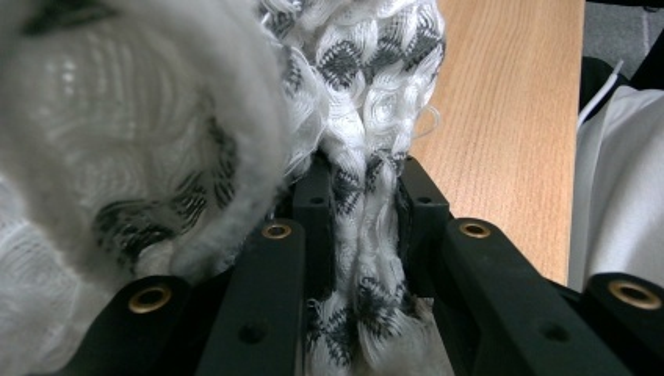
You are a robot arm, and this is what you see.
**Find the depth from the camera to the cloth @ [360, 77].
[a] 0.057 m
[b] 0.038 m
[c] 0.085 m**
[c] 0.085 m

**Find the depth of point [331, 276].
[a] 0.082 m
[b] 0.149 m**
[a] 0.082 m

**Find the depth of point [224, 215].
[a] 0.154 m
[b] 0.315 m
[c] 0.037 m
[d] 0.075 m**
[d] 0.075 m

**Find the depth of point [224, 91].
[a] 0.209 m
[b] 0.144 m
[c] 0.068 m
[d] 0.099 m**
[c] 0.068 m

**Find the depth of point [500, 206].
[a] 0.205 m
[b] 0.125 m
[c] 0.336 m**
[b] 0.125 m

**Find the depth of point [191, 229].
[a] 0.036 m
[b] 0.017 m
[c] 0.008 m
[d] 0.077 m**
[d] 0.077 m

